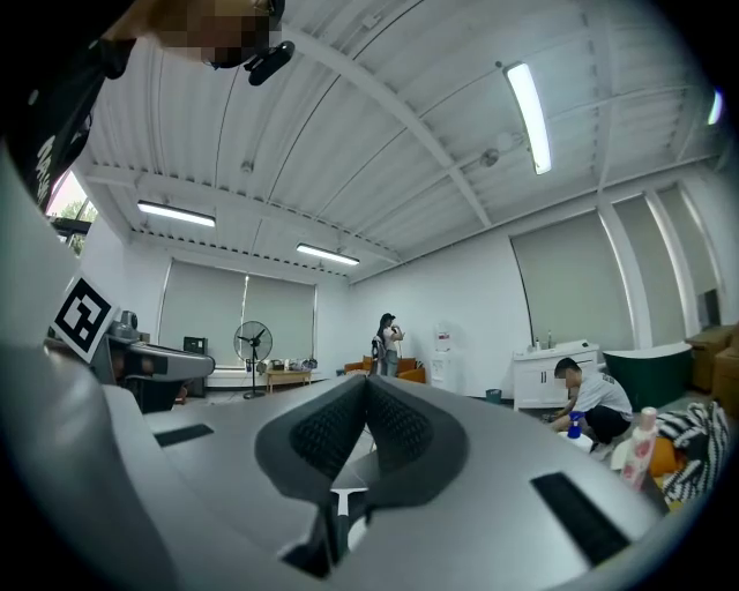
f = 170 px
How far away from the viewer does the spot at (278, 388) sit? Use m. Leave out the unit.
3.041

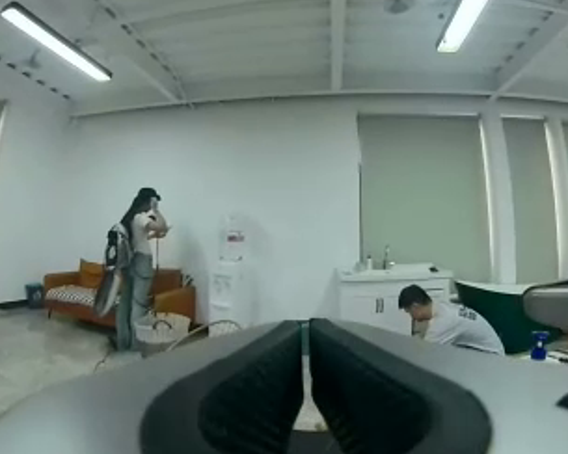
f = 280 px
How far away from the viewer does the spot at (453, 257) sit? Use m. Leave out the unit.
2.779

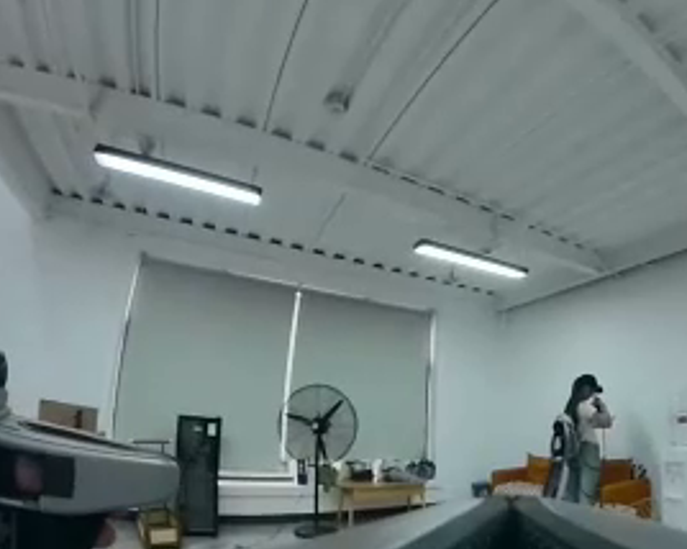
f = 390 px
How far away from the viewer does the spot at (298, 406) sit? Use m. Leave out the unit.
3.729

